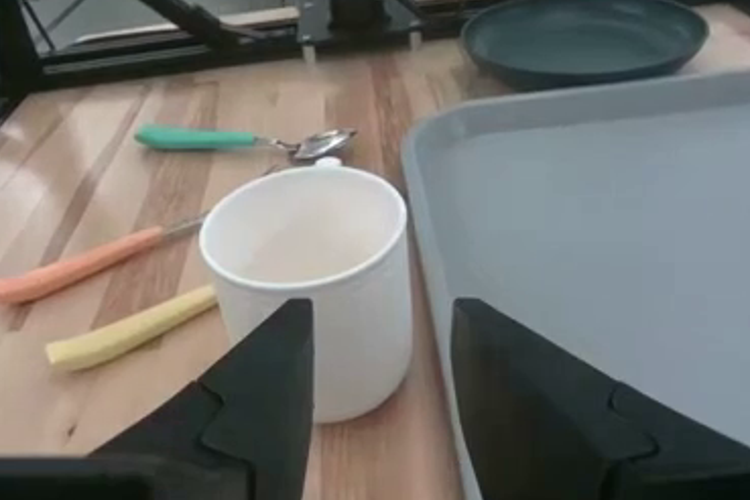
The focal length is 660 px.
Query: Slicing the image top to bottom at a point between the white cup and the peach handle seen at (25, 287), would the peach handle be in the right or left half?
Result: left
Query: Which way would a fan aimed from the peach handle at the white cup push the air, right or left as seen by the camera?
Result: right
